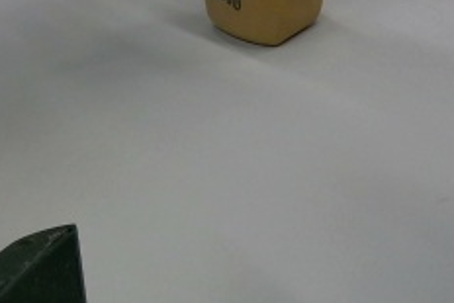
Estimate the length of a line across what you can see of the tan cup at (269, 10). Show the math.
Physical size ≈ 7.7 cm
Endpoints: (208, 10), (319, 10)
Size in the image = 319 - 208 = 111 px
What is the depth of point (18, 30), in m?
0.35
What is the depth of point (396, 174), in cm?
19.9
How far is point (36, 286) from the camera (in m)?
0.07
